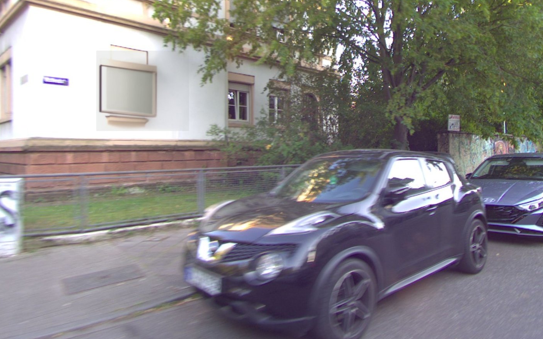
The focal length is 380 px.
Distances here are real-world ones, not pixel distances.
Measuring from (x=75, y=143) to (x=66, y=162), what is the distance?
539mm

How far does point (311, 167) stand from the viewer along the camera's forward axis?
4463 mm

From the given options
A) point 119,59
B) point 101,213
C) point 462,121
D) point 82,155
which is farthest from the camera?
point 462,121

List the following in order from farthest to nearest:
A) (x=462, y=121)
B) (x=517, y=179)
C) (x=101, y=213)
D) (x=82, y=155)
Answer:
(x=462, y=121) → (x=82, y=155) → (x=101, y=213) → (x=517, y=179)

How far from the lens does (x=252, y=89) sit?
15350 millimetres

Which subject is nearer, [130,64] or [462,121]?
[130,64]

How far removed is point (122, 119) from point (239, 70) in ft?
16.9

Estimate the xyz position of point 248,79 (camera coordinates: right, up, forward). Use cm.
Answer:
(-90, 344, 1509)

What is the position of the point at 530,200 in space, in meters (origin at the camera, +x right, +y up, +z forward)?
(4.29, -0.49, 6.08)

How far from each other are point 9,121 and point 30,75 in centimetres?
291

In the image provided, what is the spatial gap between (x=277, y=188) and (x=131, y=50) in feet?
28.5

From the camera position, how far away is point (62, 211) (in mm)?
8487

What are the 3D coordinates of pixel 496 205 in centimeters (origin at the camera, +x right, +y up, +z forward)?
(373, -58, 615)

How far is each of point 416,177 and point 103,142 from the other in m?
9.03

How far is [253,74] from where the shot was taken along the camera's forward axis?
15.2 m

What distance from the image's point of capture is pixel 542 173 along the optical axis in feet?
23.8

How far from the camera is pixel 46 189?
10009 millimetres

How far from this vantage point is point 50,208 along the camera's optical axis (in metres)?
8.76

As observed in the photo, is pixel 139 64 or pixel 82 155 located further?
pixel 139 64

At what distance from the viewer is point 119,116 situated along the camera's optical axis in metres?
11.2

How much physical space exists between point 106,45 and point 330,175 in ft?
30.1

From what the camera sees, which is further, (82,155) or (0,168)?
(0,168)

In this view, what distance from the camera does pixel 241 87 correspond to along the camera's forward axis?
1511 centimetres
